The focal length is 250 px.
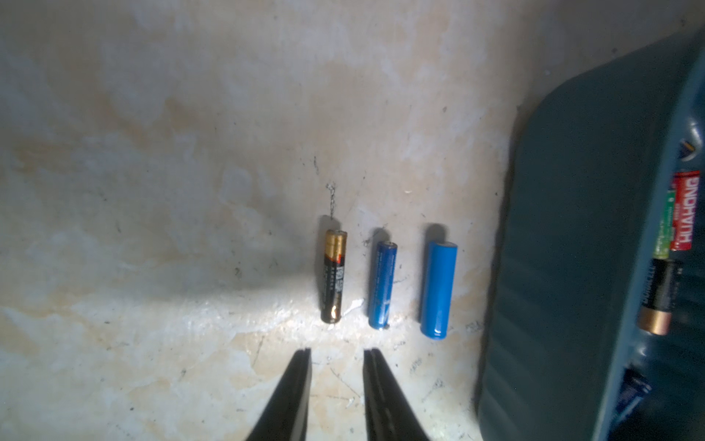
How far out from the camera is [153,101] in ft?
0.327

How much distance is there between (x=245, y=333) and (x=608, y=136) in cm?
16.8

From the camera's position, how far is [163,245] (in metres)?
0.109

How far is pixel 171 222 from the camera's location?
0.354 feet

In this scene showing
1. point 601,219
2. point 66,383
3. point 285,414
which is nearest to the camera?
point 285,414

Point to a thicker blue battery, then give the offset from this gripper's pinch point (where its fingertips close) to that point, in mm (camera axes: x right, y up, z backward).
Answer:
(439,288), offset (49, 18, -32)

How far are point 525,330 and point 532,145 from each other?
85 millimetres

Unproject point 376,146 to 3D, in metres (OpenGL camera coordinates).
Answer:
(0.015, 0.034, -0.121)

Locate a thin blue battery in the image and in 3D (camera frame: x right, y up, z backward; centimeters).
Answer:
(383, 284), at (1.9, -3.0, -12.3)

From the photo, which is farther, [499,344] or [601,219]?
[499,344]

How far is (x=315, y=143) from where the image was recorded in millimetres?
115

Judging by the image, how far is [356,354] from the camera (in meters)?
0.137

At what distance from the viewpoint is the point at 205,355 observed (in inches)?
4.74

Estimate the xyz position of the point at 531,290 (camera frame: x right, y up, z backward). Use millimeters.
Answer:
(89, -31, -117)

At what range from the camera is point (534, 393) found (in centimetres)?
11.3

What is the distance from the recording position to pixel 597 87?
3.83 inches

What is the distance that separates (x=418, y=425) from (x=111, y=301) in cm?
13.1

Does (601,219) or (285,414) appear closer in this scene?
(285,414)

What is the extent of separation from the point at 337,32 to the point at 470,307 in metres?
0.154
